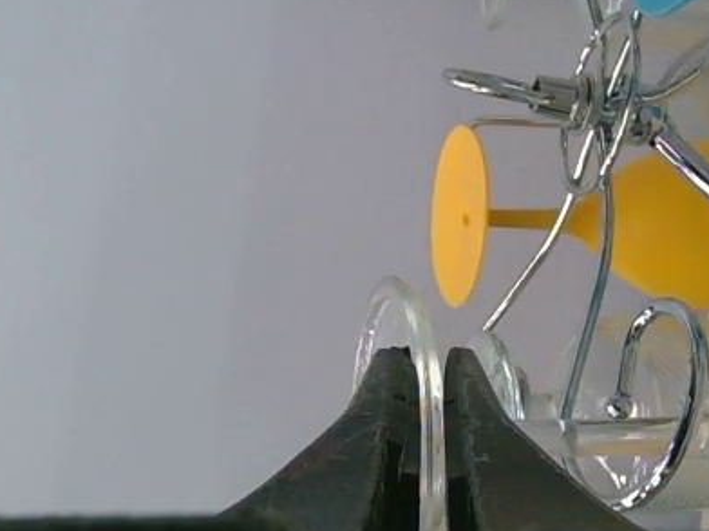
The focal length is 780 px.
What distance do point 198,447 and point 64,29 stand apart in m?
0.406

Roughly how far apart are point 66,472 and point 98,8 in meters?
0.426

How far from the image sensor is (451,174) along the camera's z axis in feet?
1.104

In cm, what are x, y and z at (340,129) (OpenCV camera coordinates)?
(-1.1, -13.5, 77.7)

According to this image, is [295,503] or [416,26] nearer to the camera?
[295,503]

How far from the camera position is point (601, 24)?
238mm

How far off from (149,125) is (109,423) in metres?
0.275

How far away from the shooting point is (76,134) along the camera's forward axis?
29.58 inches

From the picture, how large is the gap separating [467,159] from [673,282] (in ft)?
0.349

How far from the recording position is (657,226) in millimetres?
320

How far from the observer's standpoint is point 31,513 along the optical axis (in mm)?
714

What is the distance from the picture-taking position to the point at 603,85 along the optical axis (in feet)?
0.742

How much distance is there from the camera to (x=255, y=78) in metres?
0.774

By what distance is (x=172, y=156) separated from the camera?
2.488ft

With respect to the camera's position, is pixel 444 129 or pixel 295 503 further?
pixel 444 129

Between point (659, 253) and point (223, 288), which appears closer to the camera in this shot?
point (659, 253)

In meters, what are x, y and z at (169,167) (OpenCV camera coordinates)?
(-0.170, -0.092, 0.756)

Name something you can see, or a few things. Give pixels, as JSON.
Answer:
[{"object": "curled hook", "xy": [675, 403]}]
